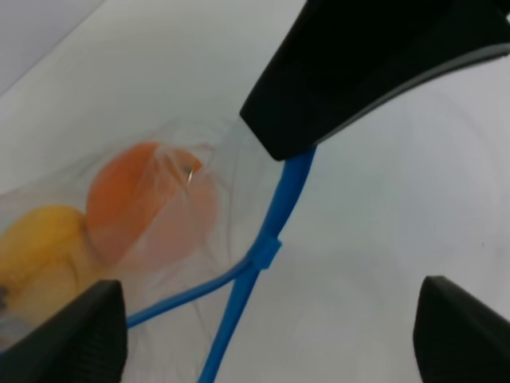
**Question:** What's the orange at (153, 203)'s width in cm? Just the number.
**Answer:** 9.5

